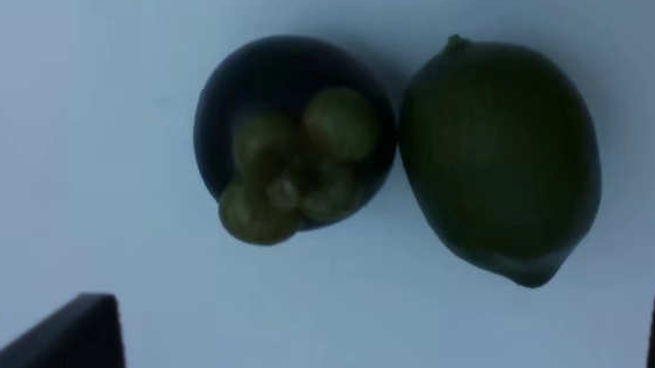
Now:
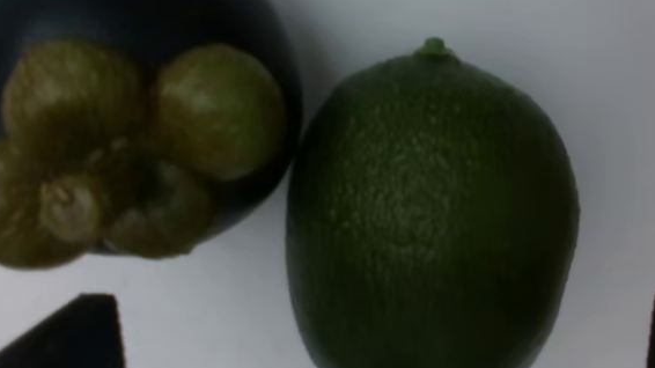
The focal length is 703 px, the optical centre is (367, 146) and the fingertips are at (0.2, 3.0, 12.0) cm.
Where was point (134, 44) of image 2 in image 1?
[285, 105]
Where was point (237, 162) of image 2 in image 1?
[358, 148]
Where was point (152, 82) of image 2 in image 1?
[300, 121]
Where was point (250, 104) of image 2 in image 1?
[353, 113]
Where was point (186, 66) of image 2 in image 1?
[314, 106]
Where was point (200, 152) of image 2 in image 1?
[336, 147]
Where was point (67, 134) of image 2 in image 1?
[270, 163]
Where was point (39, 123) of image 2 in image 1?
[254, 161]
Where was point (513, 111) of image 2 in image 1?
[510, 59]
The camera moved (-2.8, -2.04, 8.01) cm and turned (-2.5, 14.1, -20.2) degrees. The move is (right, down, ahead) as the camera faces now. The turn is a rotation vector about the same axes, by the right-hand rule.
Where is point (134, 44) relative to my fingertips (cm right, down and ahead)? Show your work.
In image 1: (285, 105)
Lens distortion: small
Corrected for the turn = (285, 105) rotated by (2.5, -14.1, 20.2) degrees = (130, 12)
Disparity in y = 12 − 44 = -32 px
Pixels from centre = 12 − 146 = -134 px
Depth = (focal length × move down − pixels from centre × move ahead) ÷ disparity = (703 × (-2.04) − (-134) × 8.01) ÷ (-32) = (-1434.12 − (-1073.34)) ÷ (-32) = -360.78 ÷ (-32) = 11.3 cm
Right of the camera = (x − centre x) × depth ÷ focal length = (134 − 367) × 11.3 ÷ 703 = -3.7 cm
Down from the camera = (y − centre y) × depth ÷ focal length = (44 − 146) × 11.3 ÷ 703 = -1.6 cm
Offset = (right, down, depth) − fingertips = (-3.7, -1.6, 11.3) − (0.2, 3.0, 12.0) = (-3.9, -4.6, -0.7) cm
Is that point where the fingertips would close? no
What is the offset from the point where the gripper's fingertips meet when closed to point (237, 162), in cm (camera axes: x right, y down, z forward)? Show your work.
In image 1: (358, 148)
Lens distortion: small
Corrected for the turn = (358, 148) rotated by (2.5, -14.1, 20.2) degrees = (190, 83)
Disparity in y = 83 − 162 = -79 px
Pixels from centre = 83 − 146 = -63 px
Depth = (focal length × move down − pixels from centre × move ahead) ÷ disparity = (703 × (-2.04) − (-63) × 8.01) ÷ (-79) = (-1434.12 − (-504.63)) ÷ (-79) = -929.49 ÷ (-79) = 11.8 cm
Right of the camera = (x − centre x) × depth ÷ focal length = (237 − 367) × 11.8 ÷ 703 = -2.2 cm
Down from the camera = (y − centre y) × depth ÷ focal length = (162 − 146) × 11.8 ÷ 703 = 0.3 cm
Offset = (right, down, depth) − fingertips = (-2.2, 0.3, 11.8) − (0.2, 3.0, 12.0) = (-2.4, -2.7, -0.2) cm
Is that point where the fingertips would close? no
